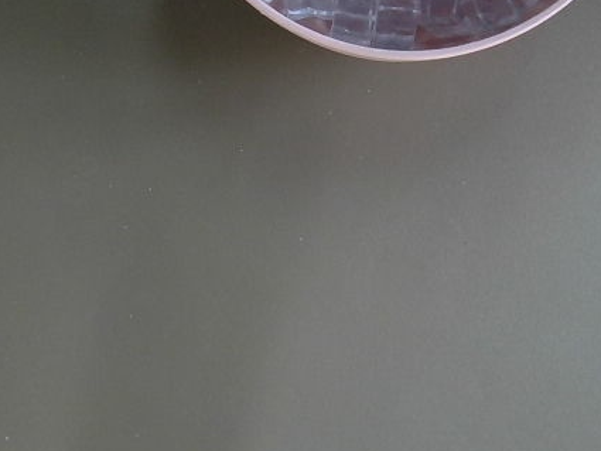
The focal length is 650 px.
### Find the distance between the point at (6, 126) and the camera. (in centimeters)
36.3cm.

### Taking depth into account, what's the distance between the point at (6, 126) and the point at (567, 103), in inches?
12.1in.

